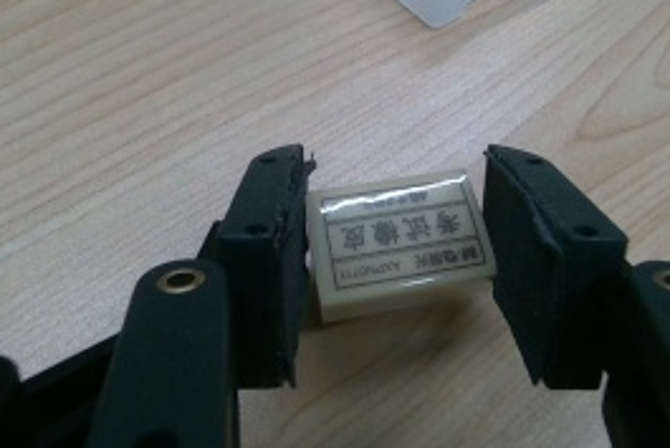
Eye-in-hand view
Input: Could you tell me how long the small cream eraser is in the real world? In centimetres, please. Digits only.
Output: 2.9
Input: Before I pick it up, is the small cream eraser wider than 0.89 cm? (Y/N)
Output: Y
